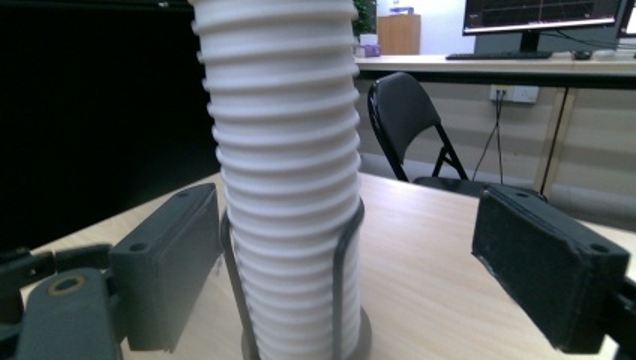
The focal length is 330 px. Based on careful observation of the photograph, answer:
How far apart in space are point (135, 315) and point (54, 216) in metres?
1.27

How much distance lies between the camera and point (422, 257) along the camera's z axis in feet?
1.20

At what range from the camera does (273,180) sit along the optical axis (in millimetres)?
172

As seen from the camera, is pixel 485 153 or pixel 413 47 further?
pixel 413 47

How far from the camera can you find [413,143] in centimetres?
173.3

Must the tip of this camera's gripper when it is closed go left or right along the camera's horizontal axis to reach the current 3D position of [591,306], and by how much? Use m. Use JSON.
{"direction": "right", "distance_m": 0.045}

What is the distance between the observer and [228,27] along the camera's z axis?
0.15 metres

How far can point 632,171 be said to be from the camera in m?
1.23

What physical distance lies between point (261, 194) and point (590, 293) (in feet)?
0.46

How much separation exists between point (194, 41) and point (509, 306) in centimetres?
137.9

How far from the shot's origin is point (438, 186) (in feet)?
3.44

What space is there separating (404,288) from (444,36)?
4536 mm

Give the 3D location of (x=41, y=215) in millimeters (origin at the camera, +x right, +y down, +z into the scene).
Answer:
(-862, 112, 1010)

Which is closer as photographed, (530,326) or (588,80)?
(530,326)

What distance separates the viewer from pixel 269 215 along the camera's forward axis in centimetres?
17.9

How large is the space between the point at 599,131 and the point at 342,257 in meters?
1.52

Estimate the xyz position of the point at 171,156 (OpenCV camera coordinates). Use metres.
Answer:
(-0.580, -0.090, 1.294)

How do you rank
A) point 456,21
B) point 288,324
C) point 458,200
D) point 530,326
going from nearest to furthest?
point 288,324, point 530,326, point 458,200, point 456,21

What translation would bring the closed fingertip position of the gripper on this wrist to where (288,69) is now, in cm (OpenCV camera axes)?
(-2.2, -5.7, 3.8)

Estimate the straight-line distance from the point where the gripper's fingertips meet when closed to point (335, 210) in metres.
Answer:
0.08

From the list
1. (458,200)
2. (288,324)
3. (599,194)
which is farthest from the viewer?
(599,194)

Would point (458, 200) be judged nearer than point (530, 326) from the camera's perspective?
No

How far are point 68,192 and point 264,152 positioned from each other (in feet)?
3.89

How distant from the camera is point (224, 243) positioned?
0.692 ft

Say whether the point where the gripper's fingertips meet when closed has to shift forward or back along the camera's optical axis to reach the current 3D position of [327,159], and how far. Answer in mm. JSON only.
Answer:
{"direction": "forward", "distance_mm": 61}

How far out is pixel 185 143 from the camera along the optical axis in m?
1.33

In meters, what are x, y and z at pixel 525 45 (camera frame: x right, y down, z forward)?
(1.047, -0.673, 1.626)
